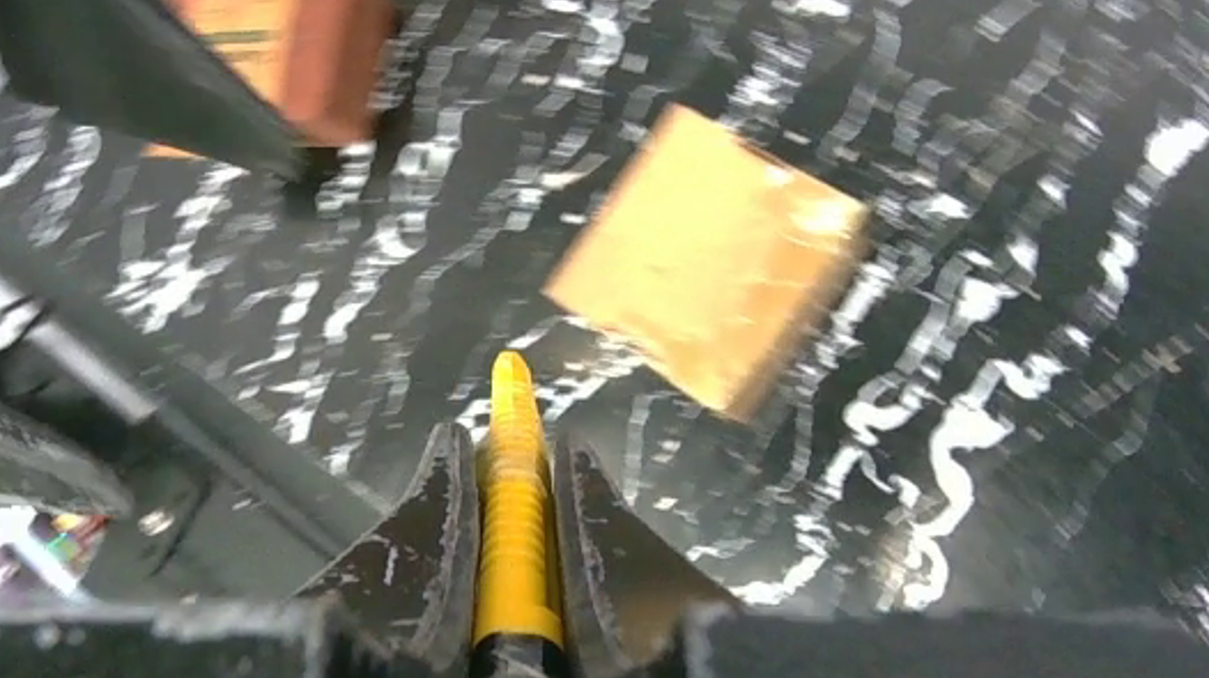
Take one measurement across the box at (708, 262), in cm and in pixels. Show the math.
Actual size ≈ 10.8 cm
Edges: (645, 355), (778, 163)
Size in pixels = sqrt((778 - 645)^2 + (355 - 163)^2) = 234 px
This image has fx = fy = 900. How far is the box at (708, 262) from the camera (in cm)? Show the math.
Distance = focal length * actual size / size in pixels = 900 * 10.8 / 234 = 41.5 cm
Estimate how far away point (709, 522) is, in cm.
45.4
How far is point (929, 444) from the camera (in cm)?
42.6
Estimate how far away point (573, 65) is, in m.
0.52
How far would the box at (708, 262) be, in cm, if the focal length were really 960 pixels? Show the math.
Distance = focal length * actual size / size in pixels = 960 * 10.8 / 234 = 44.3 cm
